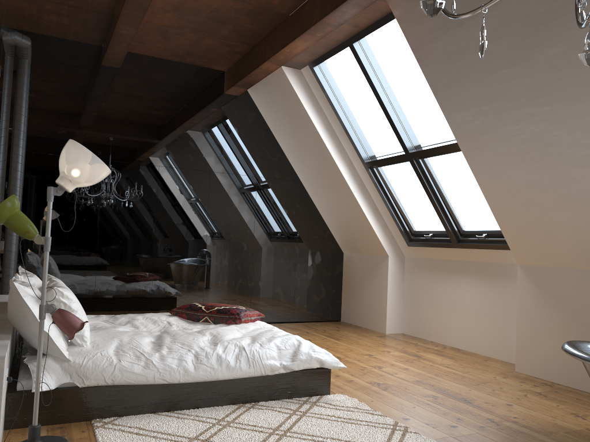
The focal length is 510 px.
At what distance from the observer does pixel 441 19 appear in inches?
154

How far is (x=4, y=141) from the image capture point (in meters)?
4.50

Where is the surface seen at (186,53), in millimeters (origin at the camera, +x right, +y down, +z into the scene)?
(-1322, -2045, 6220)

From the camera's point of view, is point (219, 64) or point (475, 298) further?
point (219, 64)

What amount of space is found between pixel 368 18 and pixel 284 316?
13.5 feet

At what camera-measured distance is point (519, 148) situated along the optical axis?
4045mm

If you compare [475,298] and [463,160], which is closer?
[463,160]

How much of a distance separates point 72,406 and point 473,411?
2594 millimetres

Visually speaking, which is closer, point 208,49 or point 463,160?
point 463,160

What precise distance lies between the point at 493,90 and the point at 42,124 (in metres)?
4.79

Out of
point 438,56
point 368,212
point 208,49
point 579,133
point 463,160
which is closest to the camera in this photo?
point 579,133

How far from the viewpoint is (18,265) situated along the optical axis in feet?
18.6

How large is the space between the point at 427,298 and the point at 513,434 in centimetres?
324

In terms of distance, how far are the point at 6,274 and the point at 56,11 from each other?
279cm

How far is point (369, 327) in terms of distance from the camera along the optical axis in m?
6.90

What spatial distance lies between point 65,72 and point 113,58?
591 millimetres

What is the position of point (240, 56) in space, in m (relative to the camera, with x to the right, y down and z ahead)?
(-0.67, -2.01, 6.25)

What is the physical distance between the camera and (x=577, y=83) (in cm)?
338

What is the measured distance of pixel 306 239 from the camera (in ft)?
24.0

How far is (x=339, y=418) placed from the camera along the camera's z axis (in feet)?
10.6

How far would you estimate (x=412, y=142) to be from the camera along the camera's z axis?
5406 mm

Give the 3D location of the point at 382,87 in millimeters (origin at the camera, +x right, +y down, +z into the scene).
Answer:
(905, -1380, 5263)

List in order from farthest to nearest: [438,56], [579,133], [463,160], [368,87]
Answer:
[368,87] > [463,160] > [438,56] > [579,133]
